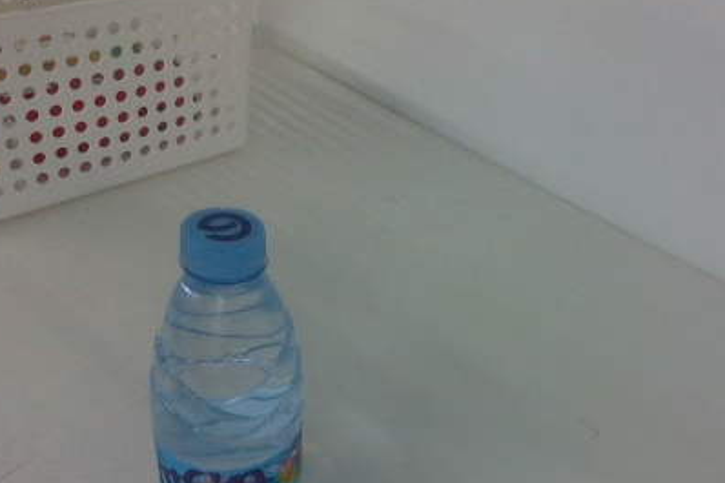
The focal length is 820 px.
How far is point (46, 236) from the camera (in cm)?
57.2
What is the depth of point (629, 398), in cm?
52.2
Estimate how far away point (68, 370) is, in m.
0.479
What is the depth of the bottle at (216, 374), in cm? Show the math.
Physical span ≈ 6.0 cm
Edge pixels: (152, 374), (303, 374)
Apparent span = 303 - 152 = 151 px
Depth = focal length · physical span / apparent span = 820 · 6.0 / 151 = 32.6 cm
